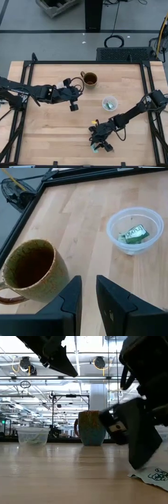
Please say distance from gripper finger tip until the mug at 31,271. In inches, please.
From the end effector fingertips to the mug at 31,271 it is 8.7 in.

